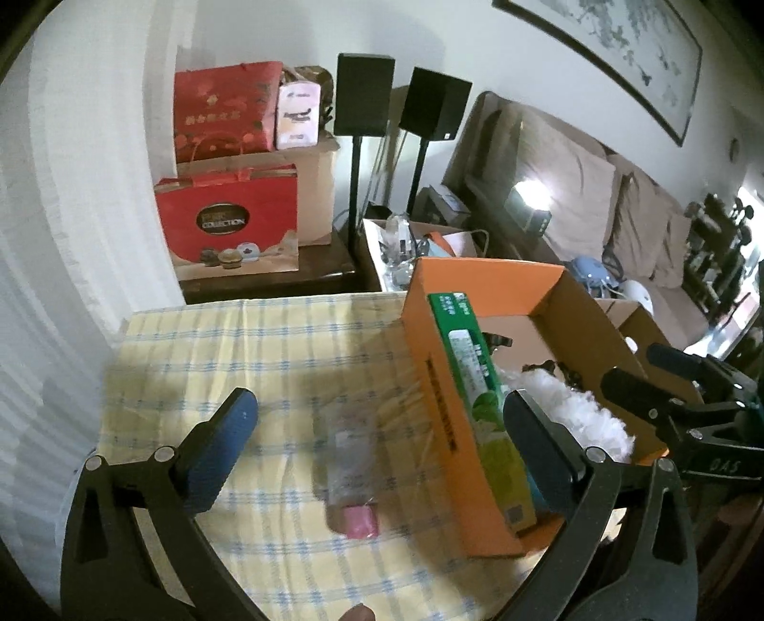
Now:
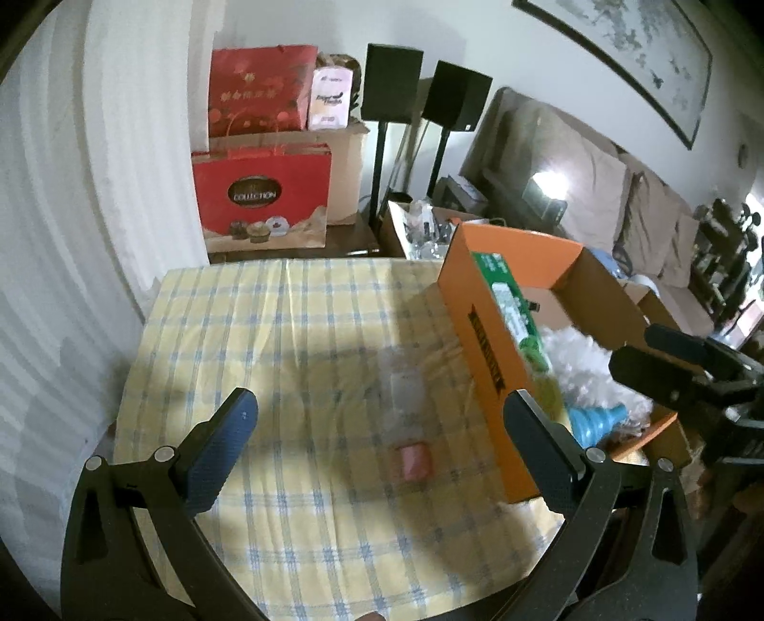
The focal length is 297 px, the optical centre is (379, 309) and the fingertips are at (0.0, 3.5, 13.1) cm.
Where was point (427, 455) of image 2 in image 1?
[373, 515]
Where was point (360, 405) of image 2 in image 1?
[311, 458]
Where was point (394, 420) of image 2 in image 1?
[340, 479]
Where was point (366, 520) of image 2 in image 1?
[316, 569]
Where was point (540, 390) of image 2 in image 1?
[494, 453]
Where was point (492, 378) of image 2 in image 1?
[446, 435]
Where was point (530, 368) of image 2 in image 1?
[482, 431]
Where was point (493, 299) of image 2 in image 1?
[448, 351]
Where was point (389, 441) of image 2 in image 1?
[335, 499]
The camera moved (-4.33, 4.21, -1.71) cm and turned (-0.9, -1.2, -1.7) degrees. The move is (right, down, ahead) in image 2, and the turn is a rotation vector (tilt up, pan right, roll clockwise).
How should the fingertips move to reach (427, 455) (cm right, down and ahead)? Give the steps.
Match in image 1: (373, 515)
Lens distortion: too large to triangulate
Depth ≈ 21.0 cm
Right of the camera ≈ 3.8 cm
Down from the camera ≈ 11.4 cm
From the fingertips = (right, down, depth) - fingertips = (3.8, 11.4, 21.0) - (0.0, 3.5, 13.1) = (3.8, 7.9, 7.9) cm
Between the fingers? no
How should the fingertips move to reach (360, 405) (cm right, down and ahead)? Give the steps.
Match in image 1: (311, 458)
Lens distortion: too large to triangulate
Depth ≈ 25.7 cm
Right of the camera ≈ -1.7 cm
Down from the camera ≈ 8.7 cm
From the fingertips = (right, down, depth) - fingertips = (-1.7, 8.7, 25.7) - (0.0, 3.5, 13.1) = (-1.7, 5.2, 12.6) cm
Between the fingers? no
